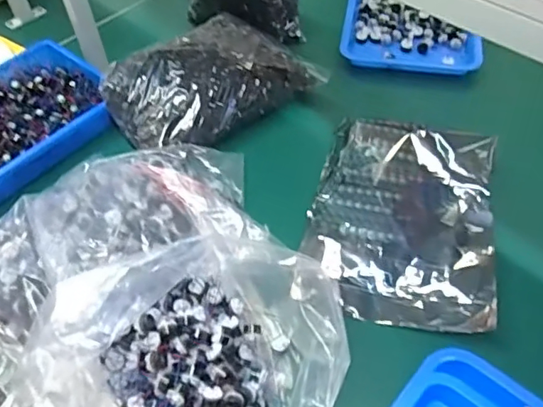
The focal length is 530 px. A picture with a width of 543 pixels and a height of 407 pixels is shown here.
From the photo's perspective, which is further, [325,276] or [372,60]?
[372,60]

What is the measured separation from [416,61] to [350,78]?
0.127 metres

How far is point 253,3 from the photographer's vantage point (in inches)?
40.15

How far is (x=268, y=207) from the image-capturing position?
1.014 metres

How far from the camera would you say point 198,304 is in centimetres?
64.4

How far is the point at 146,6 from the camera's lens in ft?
3.929

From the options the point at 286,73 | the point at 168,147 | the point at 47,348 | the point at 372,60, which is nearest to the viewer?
the point at 47,348

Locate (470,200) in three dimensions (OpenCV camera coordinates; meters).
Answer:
(0.287, -0.004, 0.771)

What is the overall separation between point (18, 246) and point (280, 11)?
2.154 feet

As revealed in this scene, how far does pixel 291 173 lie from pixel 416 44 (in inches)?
14.01

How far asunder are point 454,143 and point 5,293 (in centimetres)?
69.1

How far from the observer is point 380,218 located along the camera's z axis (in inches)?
30.19

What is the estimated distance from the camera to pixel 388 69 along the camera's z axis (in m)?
1.021

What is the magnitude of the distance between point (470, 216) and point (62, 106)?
688 millimetres

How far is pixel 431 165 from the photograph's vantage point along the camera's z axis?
2.624ft

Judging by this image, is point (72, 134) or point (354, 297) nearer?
point (354, 297)

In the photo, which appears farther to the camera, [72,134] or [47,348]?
[72,134]

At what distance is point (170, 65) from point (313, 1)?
1.484 feet

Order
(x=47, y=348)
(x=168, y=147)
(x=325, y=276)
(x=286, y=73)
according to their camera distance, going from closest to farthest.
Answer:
1. (x=47, y=348)
2. (x=325, y=276)
3. (x=168, y=147)
4. (x=286, y=73)

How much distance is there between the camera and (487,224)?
2.429 ft

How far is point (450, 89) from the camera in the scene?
1.013 metres

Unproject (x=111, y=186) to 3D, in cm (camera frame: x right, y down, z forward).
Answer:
(-22.2, -2.4, 73.7)

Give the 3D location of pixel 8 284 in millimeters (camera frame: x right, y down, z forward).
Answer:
(-338, 104, 679)
